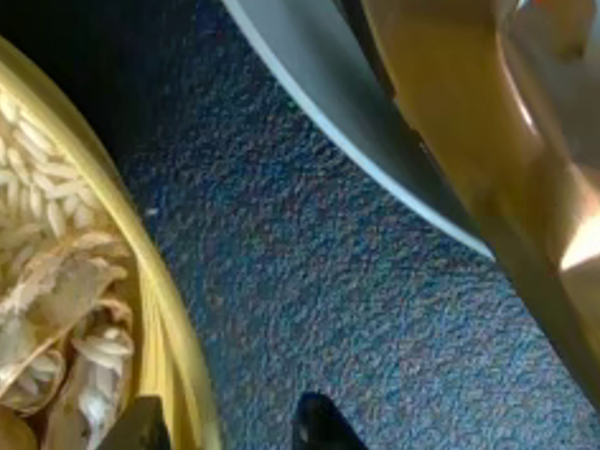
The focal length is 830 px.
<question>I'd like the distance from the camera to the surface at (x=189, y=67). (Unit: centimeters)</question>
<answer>That's 11.7 cm.</answer>
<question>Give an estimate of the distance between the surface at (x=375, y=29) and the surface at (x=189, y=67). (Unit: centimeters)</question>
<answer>I'd say 3.5 cm.</answer>
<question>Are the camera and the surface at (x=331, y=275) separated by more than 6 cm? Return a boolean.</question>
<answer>true</answer>
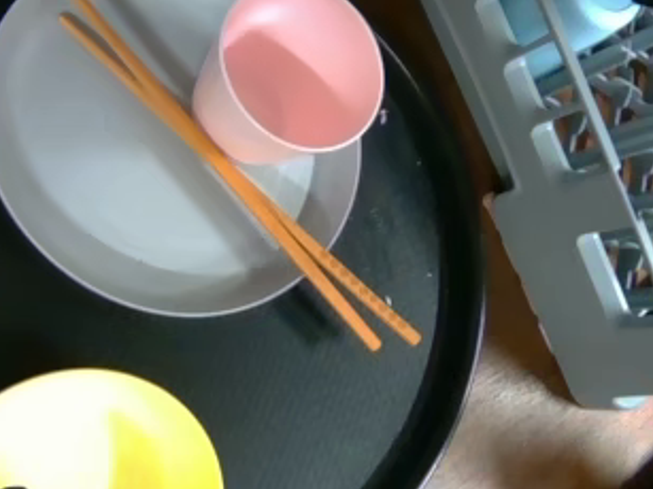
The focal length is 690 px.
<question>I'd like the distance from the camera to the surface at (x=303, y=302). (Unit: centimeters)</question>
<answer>That's 38.8 cm.</answer>
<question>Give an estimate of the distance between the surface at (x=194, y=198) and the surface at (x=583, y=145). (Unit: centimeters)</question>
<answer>I'd say 22.2 cm.</answer>
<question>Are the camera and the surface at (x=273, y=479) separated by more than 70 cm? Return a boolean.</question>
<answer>false</answer>
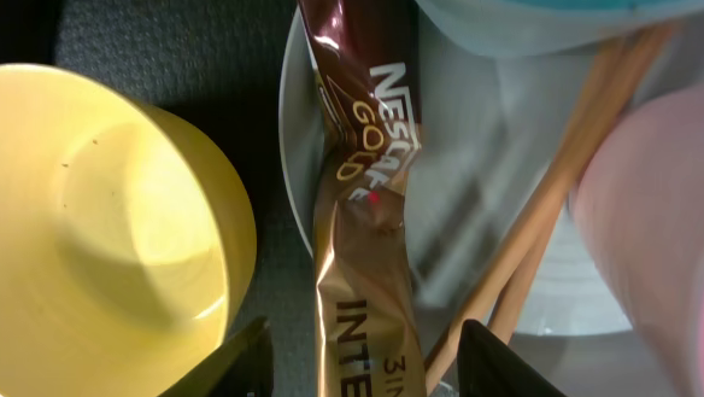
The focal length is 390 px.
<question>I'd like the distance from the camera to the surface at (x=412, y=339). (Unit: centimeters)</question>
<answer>That's 11.3 cm.</answer>
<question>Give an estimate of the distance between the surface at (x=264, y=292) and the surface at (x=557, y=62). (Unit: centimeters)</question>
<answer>I'd say 13.8 cm.</answer>
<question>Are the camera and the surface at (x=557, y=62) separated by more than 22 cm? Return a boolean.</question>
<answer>false</answer>
